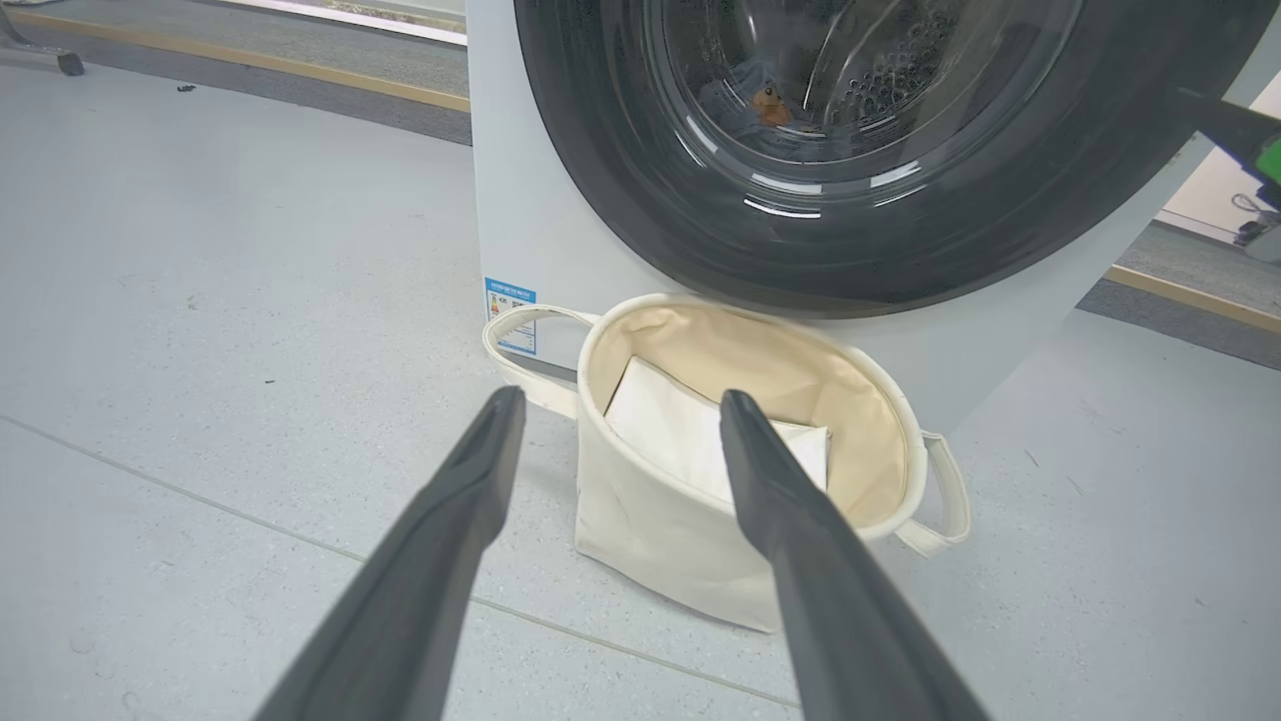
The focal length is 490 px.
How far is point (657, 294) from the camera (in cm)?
51.4
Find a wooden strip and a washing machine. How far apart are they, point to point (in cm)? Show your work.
Wooden strip: pixel (126, 36), depth ≈ 123.6 cm
Washing machine: pixel (878, 168), depth ≈ 43.3 cm
Offset across the image ≈ 173.1 cm
Depth offset = 123.6 - 43.3 = 80.3 cm
Total distance = √(offset across the image² + depth offset²) = √(173.1² + 80.3²) = 190.8 cm
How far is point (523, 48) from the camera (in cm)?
38.0
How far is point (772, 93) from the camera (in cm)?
49.8
